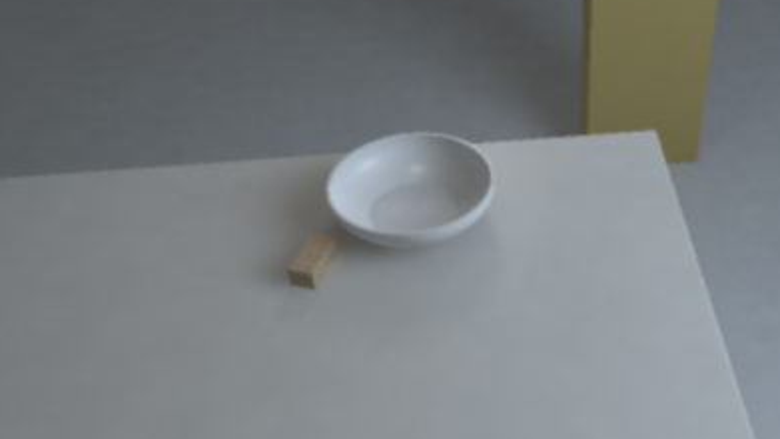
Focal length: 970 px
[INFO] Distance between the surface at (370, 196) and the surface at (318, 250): 4.4 inches
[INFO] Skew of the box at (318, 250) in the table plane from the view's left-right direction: 68°
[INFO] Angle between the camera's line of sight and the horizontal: 38°
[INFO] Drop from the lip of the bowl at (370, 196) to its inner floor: 1.6 inches
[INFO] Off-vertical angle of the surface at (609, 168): 90°
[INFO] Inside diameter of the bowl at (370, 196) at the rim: 6.6 inches
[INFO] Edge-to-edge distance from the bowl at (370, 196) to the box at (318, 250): 0.5 inches
